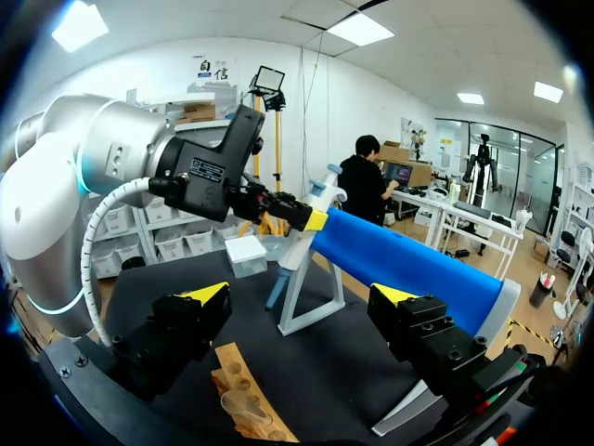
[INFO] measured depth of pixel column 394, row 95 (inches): 123.6
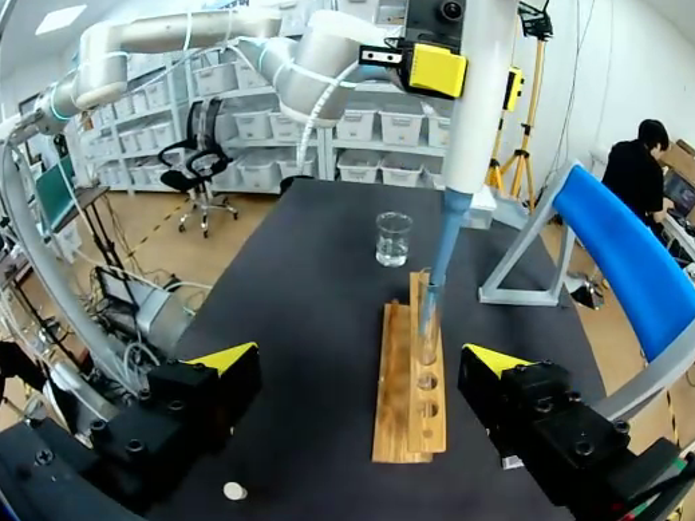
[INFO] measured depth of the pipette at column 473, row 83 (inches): 4.2
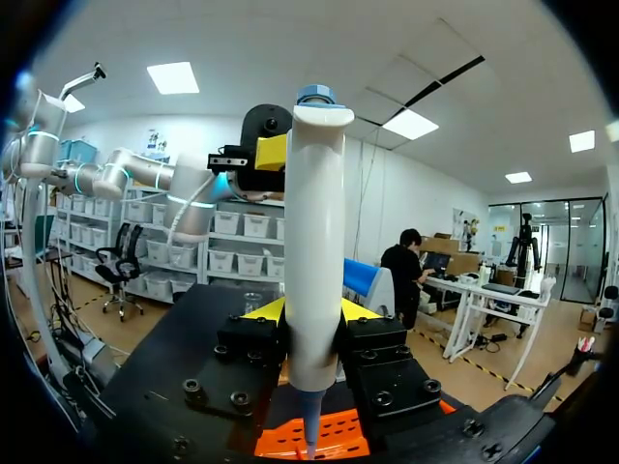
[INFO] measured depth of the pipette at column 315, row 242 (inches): 3.1
